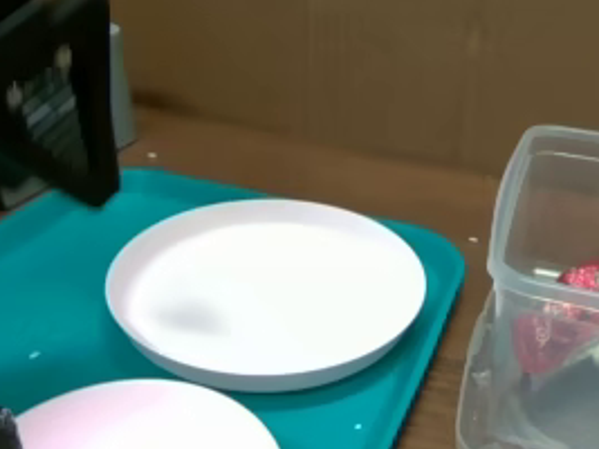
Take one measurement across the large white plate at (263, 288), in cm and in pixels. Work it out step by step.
True span ≈ 17.9 cm
Edges: (108, 295), (422, 295)
Apparent span = 422 - 108 = 314 px
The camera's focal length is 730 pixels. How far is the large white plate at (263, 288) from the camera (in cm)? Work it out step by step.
Distance from the camera = focal length · true span / apparent span = 730 · 17.9 / 314 = 41.6 cm
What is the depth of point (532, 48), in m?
0.585
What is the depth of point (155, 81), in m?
0.730
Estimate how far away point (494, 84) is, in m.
0.607
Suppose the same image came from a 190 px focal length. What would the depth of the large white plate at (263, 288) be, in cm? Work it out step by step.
Distance from the camera = focal length · true span / apparent span = 190 · 17.9 / 314 = 10.8 cm
